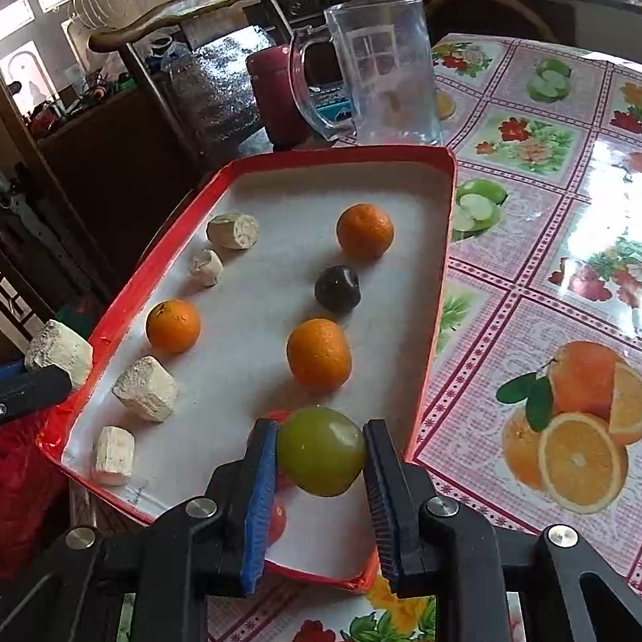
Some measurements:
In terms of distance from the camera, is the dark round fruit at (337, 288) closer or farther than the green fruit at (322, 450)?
Farther
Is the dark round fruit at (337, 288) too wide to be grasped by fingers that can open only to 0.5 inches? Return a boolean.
True
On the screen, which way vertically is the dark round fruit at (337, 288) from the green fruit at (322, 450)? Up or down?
Up
